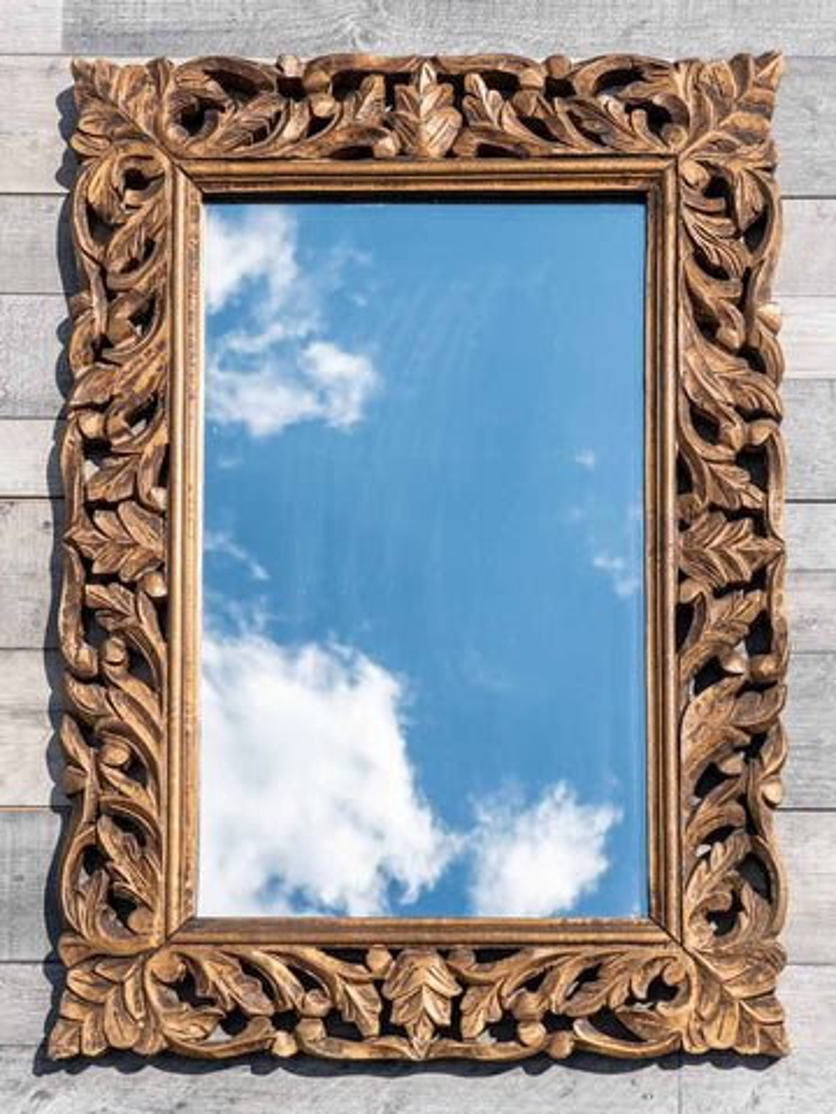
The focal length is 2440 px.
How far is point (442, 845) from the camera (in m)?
2.392
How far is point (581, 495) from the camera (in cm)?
244.2
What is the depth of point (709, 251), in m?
2.446
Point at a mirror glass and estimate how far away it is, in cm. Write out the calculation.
Pixel: (421, 560)
Edge pixels: (421, 205), (421, 915)
Size in the image = 915 - 205 = 710 px
True size ≈ 71.0 cm
Depth = focal length × true size / size in the image = 2440 × 71.0 / 710 = 244.0 cm
